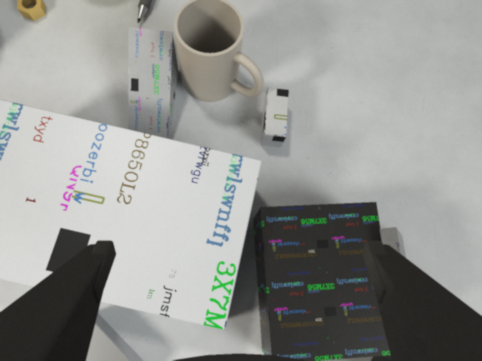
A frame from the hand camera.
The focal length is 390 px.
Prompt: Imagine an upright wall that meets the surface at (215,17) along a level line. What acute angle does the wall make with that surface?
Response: 0°

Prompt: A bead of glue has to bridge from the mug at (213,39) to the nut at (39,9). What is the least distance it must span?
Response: 175 mm

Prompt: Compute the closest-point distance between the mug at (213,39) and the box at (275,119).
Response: 8 mm

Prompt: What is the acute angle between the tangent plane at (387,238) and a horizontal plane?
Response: 30°

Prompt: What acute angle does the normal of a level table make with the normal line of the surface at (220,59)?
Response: 90°

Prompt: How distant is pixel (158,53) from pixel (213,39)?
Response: 73 mm

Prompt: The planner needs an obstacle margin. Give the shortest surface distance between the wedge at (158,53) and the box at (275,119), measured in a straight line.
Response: 101 mm

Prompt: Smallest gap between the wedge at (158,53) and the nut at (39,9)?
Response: 131 mm

